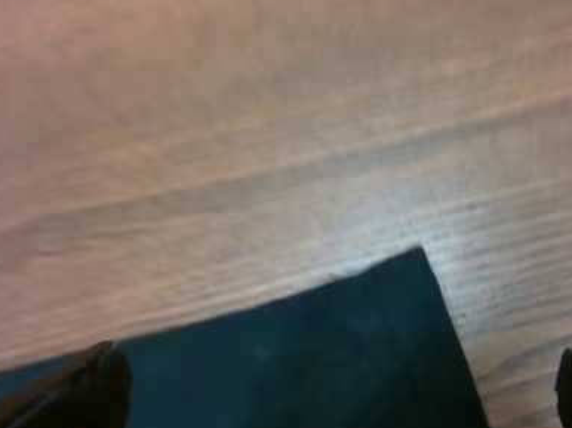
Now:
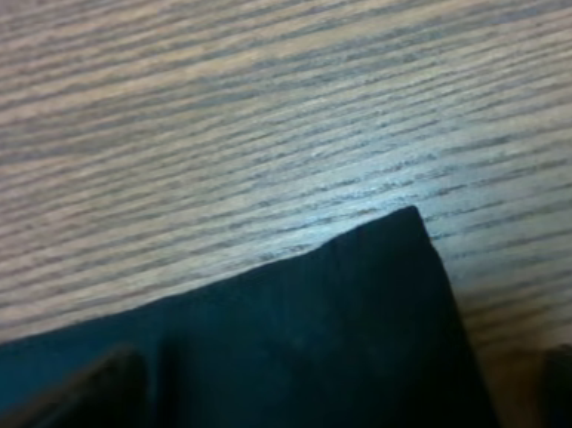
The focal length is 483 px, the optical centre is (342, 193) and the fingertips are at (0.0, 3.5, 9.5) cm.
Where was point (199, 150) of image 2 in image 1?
[289, 212]
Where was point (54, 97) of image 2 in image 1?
[195, 177]
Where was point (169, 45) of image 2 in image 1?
[269, 146]
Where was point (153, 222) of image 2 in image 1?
[261, 256]
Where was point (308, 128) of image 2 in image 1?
[357, 200]
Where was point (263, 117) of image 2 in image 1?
[328, 193]
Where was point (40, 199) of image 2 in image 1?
[189, 241]
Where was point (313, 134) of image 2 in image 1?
[359, 203]
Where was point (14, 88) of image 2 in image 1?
[170, 172]
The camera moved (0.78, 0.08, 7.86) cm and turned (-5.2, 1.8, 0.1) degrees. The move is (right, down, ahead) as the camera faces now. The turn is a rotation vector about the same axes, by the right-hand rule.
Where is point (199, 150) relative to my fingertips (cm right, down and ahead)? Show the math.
Same point in image 1: (289, 212)
Lens distortion: small
With the camera's turn undone = (289, 212) rotated by (5.2, -1.8, -0.1) degrees = (274, 168)
Shift in x = 274 - 199 = 75 px
Pixels from centre = 274 - 342 = -68 px
Depth = (focal length * move right - pixels from centre * move ahead) / shift = (483 * 0.78 - (-68) * 7.86) / 75 = (376.74 - (-534.48)) / 75 = 911.22 / 75 = 12.1 cm
Right of the camera = (x - centre x) * depth / focal length = (199 - 342) * 12.1 / 483 = -3.6 cm
Down from the camera = (y - centre y) * depth / focal length = (150 - 193) * 12.1 / 483 = -1.1 cm
From the fingertips = (right, down, depth) - fingertips = (-3.6, -1.1, 12.1) - (0.0, 3.5, 9.5) = (-3.6, -4.6, 2.6) cm
Is that point where the fingertips would close? no
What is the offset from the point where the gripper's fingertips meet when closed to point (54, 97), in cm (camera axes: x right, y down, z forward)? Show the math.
Same point in image 1: (195, 177)
Lens distortion: small
With the camera's turn undone = (195, 177) rotated by (5.2, -1.8, -0.1) degrees = (177, 133)
Shift in x = 177 - 54 = 123 px
Pixels from centre = 177 - 342 = -165 px
Depth = (focal length * move right - pixels from centre * move ahead) / shift = (483 * 0.78 - (-165) * 7.86) / 123 = (376.74 - (-1296.9)) / 123 = 1673.64 / 123 = 13.6 cm
Right of the camera ~ -8.2 cm
Down from the camera ~ -2.8 cm
From the fingertips = (right, down, depth) - fingertips = (-8.2, -2.8, 13.6) - (0.0, 3.5, 9.5) = (-8.2, -6.3, 4.1) cm
Is that point where the fingertips would close? no
